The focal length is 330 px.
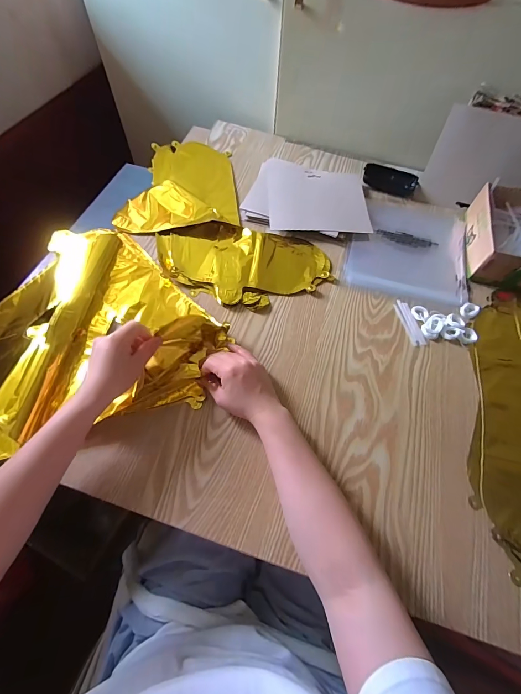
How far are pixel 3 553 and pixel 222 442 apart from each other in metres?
0.243

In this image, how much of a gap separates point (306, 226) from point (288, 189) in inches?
3.60

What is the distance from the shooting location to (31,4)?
795 millimetres

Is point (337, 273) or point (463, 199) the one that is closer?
point (337, 273)

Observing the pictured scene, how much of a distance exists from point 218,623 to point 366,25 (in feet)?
3.625

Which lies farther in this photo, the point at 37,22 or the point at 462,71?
the point at 37,22

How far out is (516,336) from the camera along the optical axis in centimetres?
53.7

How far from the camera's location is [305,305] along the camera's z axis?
21.72 inches

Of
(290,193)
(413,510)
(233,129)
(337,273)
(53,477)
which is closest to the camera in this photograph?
(53,477)

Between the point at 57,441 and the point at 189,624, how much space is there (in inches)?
12.56

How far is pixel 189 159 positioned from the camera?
70.4 cm

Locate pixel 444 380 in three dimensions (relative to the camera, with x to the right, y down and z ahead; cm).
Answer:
(27.8, 5.1, 50.2)

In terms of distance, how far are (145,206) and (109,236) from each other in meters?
0.109

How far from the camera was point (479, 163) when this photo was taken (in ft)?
2.122

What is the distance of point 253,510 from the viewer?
0.403m

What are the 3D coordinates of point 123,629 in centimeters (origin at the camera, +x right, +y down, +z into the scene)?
(-19.5, 40.1, 47.0)

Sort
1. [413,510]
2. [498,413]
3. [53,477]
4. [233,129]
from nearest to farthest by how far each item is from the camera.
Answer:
[53,477] → [413,510] → [498,413] → [233,129]

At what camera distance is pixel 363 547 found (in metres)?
0.327

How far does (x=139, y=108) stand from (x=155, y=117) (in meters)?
0.047

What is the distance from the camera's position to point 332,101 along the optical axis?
2.605 feet

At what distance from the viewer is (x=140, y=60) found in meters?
0.875

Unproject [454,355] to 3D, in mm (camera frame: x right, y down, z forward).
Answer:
(307, 13, 525)

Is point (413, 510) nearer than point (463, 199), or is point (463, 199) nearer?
point (413, 510)
